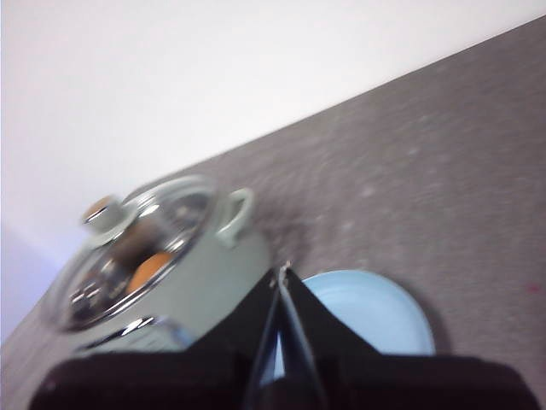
Operator: Going 30 cm along the direction the fingers point: short of the plate at pixel (375,315) still?
Robot: no
Operator: To grab the plate at pixel (375,315), do I steer left or right?
Robot: right
Operator: Up or down relative to the camera picture to get the arm pointing at the plate at pixel (375,315)?
Robot: down
